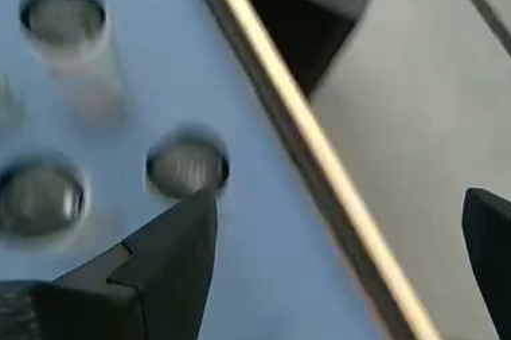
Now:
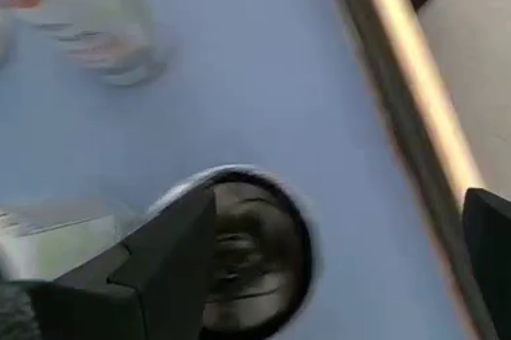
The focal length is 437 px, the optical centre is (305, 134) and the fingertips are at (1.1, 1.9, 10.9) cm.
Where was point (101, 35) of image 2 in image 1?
[98, 86]
